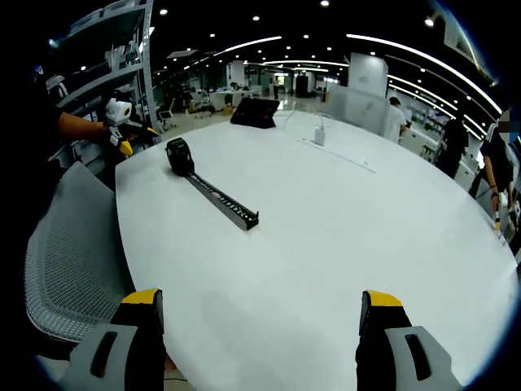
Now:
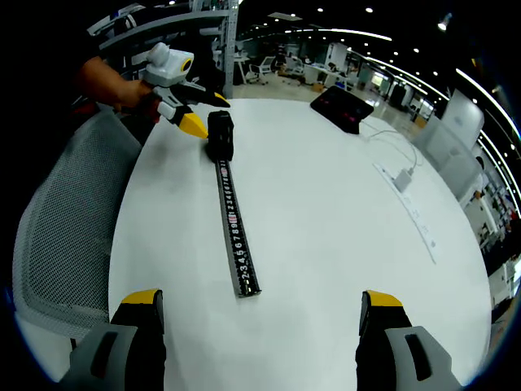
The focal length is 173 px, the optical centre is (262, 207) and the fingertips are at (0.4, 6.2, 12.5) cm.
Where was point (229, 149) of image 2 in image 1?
[191, 163]
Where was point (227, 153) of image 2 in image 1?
[190, 167]
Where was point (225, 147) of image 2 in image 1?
[187, 163]
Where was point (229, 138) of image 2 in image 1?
[189, 155]
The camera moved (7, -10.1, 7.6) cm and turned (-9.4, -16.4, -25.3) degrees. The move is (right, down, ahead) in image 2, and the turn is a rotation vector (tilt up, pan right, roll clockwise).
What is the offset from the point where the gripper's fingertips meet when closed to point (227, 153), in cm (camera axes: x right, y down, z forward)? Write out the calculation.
Same point in image 1: (190, 167)
Lens distortion: too large to triangulate
Depth ≈ 30.4 cm
Right of the camera ≈ -6.5 cm
Down from the camera ≈ -9.9 cm
Offset = (right, down, depth) − fingertips = (-6.5, -9.9, 30.4) − (0.4, 6.2, 12.5) = (-6.9, -16.1, 17.9) cm
Is that point where the fingertips would close? no
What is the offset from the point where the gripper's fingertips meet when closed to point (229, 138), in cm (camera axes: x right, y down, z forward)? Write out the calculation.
Same point in image 1: (189, 155)
Lens distortion: too large to triangulate
Depth ≈ 29.5 cm
Right of the camera ≈ -6.0 cm
Down from the camera ≈ -12.6 cm
Offset = (right, down, depth) − fingertips = (-6.0, -12.6, 29.5) − (0.4, 6.2, 12.5) = (-6.4, -18.8, 17.0) cm
Is that point where the fingertips would close? no
